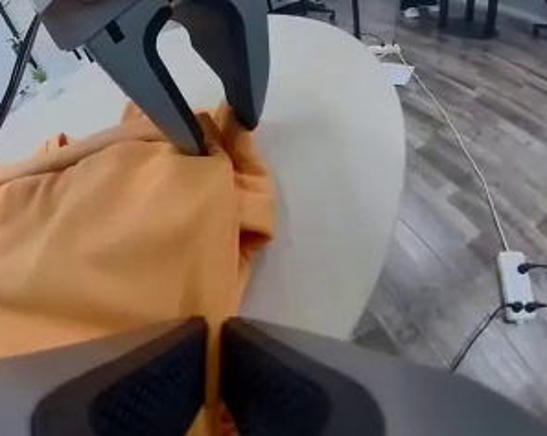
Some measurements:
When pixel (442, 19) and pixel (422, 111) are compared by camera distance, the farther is pixel (442, 19).
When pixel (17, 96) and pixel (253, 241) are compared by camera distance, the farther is pixel (17, 96).
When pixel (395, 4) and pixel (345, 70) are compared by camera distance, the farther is pixel (395, 4).
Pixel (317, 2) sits 2.8 metres from the camera.
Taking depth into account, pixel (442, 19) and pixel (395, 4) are 0.9 metres apart.
